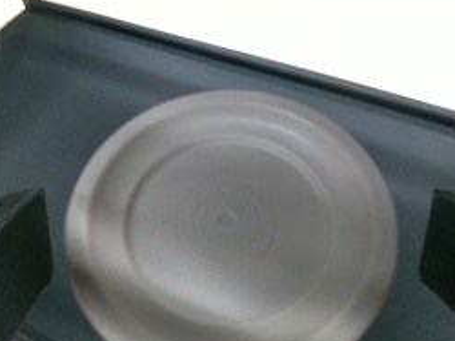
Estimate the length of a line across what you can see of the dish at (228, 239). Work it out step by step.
Actual span ~ 7.9 cm
Edge pixels: (66, 243), (397, 243)
Span in pixels = 397 - 66 = 331 px
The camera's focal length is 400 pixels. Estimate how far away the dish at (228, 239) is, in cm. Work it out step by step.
Depth = focal length * actual span / span in pixels = 400 * 7.9 / 331 = 9.5 cm
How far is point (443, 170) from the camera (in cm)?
20.0
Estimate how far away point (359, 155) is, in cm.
10.6
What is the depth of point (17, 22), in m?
0.297
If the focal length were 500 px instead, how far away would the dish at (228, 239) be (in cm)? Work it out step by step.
Depth = focal length * actual span / span in pixels = 500 * 7.9 / 331 = 11.9 cm
